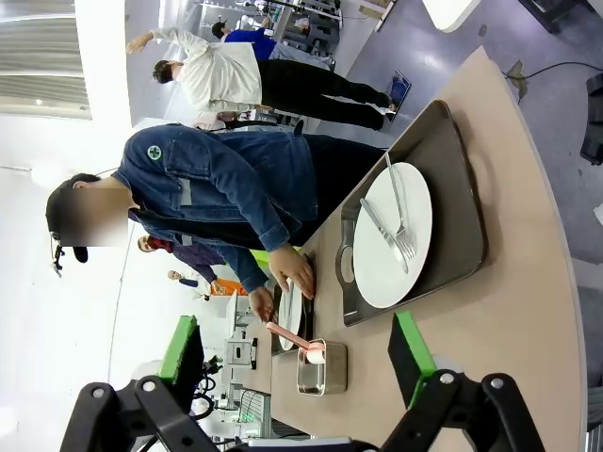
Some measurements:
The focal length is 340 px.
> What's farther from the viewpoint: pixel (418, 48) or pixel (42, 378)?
Pixel (42, 378)
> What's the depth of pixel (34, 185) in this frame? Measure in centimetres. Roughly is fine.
426 centimetres
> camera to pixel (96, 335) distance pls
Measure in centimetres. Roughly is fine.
401 centimetres
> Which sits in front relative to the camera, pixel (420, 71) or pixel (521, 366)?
Pixel (521, 366)
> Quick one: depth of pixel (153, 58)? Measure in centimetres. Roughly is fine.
338 centimetres
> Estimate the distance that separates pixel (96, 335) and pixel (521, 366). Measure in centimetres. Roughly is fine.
501 centimetres
